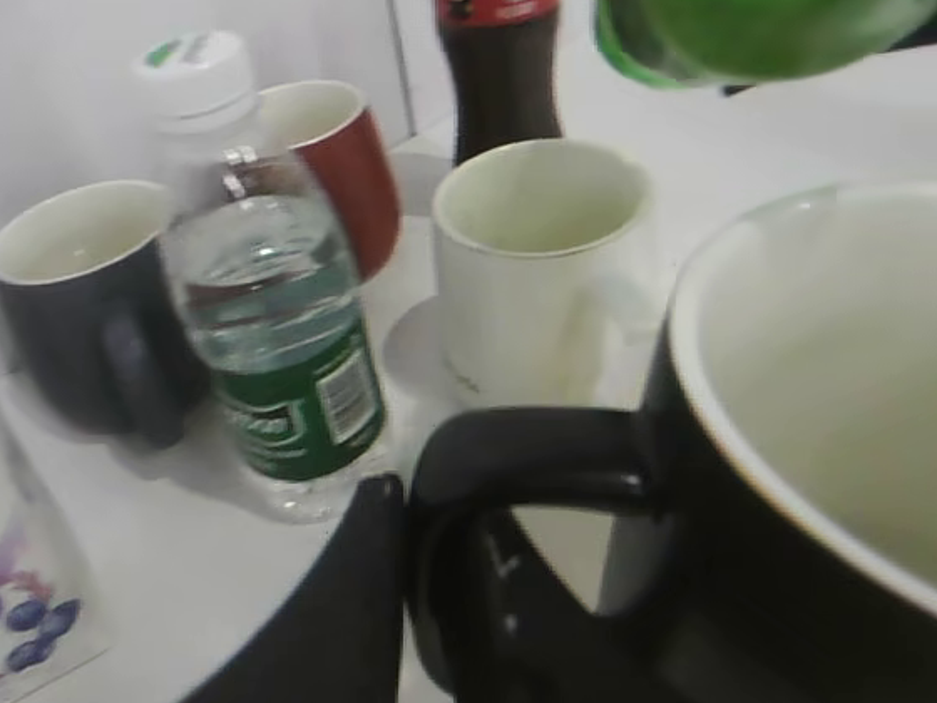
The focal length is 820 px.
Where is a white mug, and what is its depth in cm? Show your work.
Pixel: (542, 263)
Endpoints: (435, 274), (652, 271)
Size in pixels = √((652 − 435)² + (274 − 271)²) = 217 px
True size ≈ 7.9 cm
Distance from the camera = focal length × true size / size in pixels = 820 × 7.9 / 217 = 29.9 cm
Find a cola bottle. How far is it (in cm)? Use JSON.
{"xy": [496, 37], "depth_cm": 38.7}
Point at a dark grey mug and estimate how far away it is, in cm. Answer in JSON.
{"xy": [91, 305], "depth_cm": 31.9}
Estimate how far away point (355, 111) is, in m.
0.42
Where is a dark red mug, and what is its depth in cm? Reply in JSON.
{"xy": [342, 154], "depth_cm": 39.7}
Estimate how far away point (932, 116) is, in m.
0.47
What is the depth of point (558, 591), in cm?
8.7
